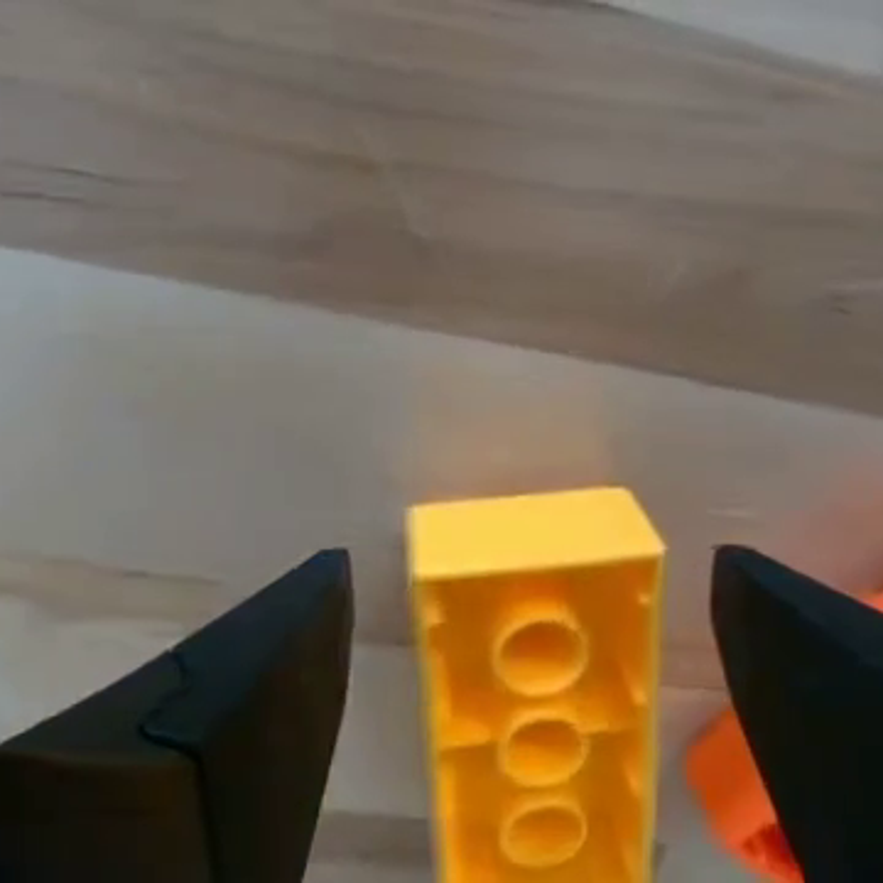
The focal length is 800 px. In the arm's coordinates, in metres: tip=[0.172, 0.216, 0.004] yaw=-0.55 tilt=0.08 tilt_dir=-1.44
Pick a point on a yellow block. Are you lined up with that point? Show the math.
Yellow block: at (538, 663)
Spot straight below the gripper: (541, 577)
Gap right in the image ≈ -0.002 m
Gap up in the image ≈ -0.007 m
Image right, in the arm's axes = (cos(yaw), sin(yaw)) = (cos(-0.55), sin(-0.55)) = (0.853, -0.523)
Image up, in the arm's axes = (-sin(yaw), cos(yaw)) = (0.523, 0.853)
Move = gap right * image right + gap up * image up = -0.002 * (0.853, -0.523) + (-0.007) * (0.523, 0.853) = (-0.005, -0.005) m
Target = tip + move = (0.172, 0.216) + (-0.005, -0.005) = (0.167, 0.211) m
Length of the move = sqrt((-0.005)^2 + (-0.005)^2) = 0.007 m
Lined up (within 0.02 m)? 0.007 < 0.02, so yes
